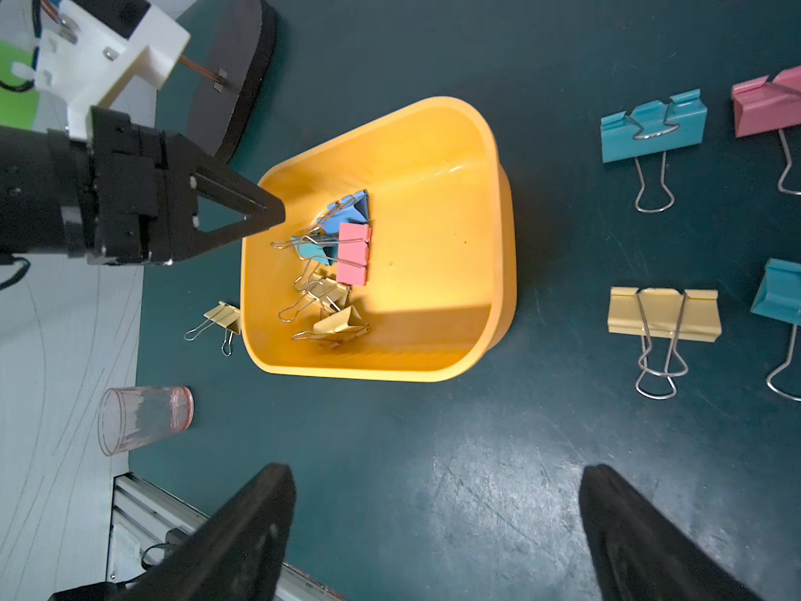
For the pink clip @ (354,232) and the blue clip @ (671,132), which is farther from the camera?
The pink clip
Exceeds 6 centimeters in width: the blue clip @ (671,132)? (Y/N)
N
